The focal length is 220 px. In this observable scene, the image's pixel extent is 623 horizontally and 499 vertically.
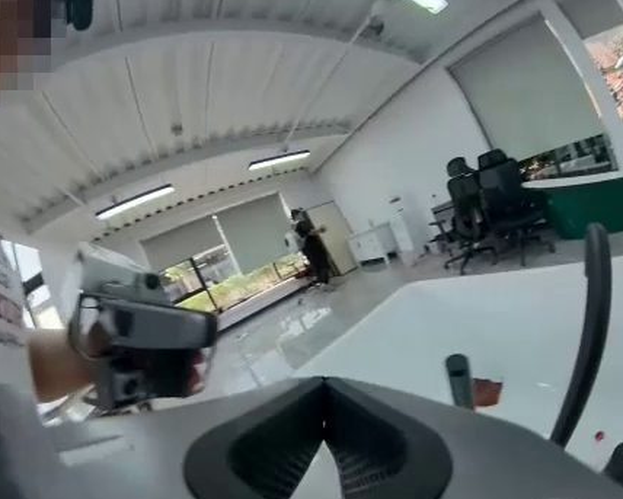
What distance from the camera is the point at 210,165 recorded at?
11.202 feet

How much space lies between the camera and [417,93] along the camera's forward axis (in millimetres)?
2772

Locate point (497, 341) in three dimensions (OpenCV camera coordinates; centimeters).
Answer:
(74.8, 35.7, 66.2)

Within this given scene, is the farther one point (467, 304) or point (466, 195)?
point (466, 195)

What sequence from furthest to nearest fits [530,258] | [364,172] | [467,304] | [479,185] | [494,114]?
[364,172] > [494,114] > [479,185] > [530,258] > [467,304]

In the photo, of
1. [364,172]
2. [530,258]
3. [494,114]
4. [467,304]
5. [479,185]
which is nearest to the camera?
[467,304]

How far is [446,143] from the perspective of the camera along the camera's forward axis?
275.6cm

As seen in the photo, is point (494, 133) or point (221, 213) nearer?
point (494, 133)

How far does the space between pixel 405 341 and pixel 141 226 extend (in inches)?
195.19

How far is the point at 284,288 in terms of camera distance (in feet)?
15.530

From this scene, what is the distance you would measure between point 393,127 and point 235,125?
2467mm

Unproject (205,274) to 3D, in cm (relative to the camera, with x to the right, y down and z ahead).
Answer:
(-218.9, 48.2, 430.5)

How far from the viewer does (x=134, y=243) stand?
12.465ft

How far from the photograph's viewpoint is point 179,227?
13.683 feet

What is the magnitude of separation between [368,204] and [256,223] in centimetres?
236.2

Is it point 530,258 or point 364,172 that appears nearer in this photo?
point 530,258

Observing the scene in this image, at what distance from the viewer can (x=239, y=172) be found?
4156 millimetres

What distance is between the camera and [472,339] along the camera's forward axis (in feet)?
2.460

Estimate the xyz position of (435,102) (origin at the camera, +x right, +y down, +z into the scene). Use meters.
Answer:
(1.754, -2.185, 2.622)

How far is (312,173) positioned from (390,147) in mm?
2192

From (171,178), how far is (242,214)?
1645mm

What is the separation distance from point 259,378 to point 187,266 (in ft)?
10.410

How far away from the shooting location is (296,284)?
189.79 inches
